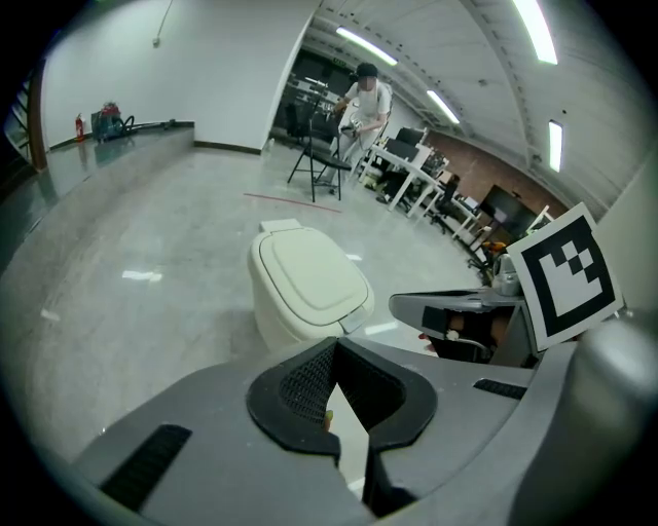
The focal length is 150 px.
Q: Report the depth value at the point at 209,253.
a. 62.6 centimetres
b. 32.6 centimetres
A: a
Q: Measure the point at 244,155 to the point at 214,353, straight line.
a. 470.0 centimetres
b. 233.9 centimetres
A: b
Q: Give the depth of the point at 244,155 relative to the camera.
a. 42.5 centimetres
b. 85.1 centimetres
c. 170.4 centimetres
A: c
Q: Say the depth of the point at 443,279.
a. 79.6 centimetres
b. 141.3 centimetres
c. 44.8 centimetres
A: b
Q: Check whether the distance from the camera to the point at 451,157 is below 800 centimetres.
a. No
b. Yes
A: b
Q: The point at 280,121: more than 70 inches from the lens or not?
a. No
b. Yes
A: b
